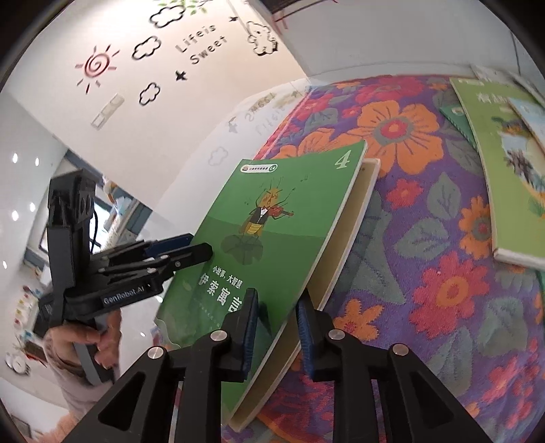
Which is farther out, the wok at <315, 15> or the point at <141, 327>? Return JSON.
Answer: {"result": null}
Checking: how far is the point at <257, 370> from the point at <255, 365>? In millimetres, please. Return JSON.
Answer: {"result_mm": 4}
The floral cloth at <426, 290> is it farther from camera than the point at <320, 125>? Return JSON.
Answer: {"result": false}
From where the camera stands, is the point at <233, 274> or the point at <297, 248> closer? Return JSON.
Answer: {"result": "point at <297, 248>"}
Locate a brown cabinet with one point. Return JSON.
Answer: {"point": null}
